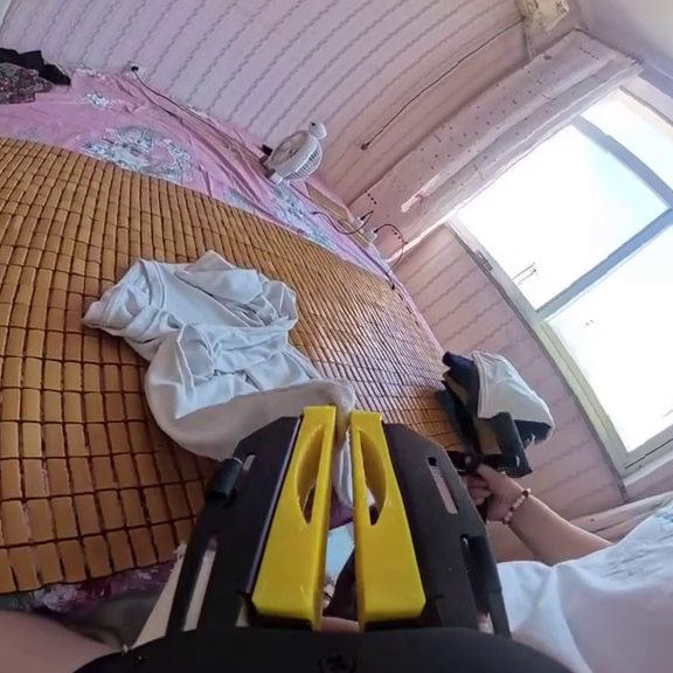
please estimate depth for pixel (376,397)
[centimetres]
It's roughly 75.6 centimetres from the lens.
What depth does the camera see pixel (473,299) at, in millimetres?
It's roughly 1958 millimetres from the lens.
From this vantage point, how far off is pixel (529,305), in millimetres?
Approximately 1870 millimetres.
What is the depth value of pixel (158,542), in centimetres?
Somewhere near 26.1 centimetres.
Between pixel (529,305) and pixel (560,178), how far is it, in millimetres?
Around 1014 millimetres.
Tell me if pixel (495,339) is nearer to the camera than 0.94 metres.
No.
